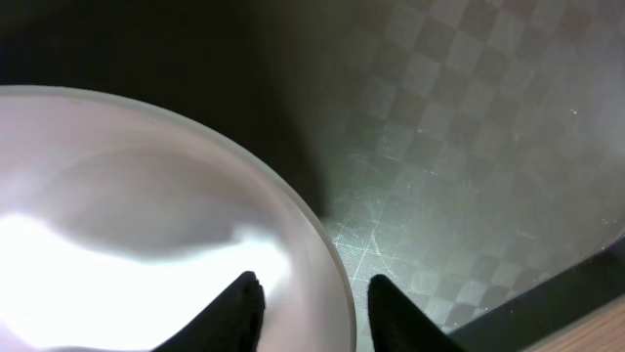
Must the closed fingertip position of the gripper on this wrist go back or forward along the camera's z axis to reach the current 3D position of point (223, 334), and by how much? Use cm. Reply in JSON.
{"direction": "back", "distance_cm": 3.1}

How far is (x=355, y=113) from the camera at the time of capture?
4.46 inches

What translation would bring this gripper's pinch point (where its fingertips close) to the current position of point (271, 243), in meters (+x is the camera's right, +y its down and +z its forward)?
(-0.014, -0.010, 0.017)

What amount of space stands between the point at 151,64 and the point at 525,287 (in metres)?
0.180

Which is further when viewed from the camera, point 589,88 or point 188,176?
point 589,88

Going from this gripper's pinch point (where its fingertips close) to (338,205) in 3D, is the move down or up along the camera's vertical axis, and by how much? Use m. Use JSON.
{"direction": "up", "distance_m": 0.023}

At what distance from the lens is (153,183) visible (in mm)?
101

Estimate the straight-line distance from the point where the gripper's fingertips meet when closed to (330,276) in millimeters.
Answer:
20

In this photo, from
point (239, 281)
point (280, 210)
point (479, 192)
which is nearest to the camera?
point (239, 281)

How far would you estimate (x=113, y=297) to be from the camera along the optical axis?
0.360 feet

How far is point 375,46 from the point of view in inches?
4.27

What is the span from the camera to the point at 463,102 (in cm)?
11.9

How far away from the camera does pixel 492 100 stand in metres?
0.121

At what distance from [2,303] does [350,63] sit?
5.48 inches

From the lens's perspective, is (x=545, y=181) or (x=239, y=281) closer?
(x=239, y=281)

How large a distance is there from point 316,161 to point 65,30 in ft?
0.283

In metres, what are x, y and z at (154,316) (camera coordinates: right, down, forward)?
(-0.058, 0.050, 0.114)

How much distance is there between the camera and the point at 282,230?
111mm

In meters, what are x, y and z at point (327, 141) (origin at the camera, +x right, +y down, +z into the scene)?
(0.004, -0.013, 0.114)

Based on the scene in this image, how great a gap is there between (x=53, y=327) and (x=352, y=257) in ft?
0.357

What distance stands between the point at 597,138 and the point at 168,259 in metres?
0.177

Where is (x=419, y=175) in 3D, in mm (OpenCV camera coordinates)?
(41, 0, 124)

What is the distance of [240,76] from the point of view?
0.341 feet

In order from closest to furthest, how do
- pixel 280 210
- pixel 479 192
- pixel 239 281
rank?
pixel 239 281
pixel 280 210
pixel 479 192

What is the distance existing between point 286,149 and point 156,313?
76 mm

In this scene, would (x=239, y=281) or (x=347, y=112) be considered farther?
(x=347, y=112)

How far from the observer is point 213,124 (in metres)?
0.106
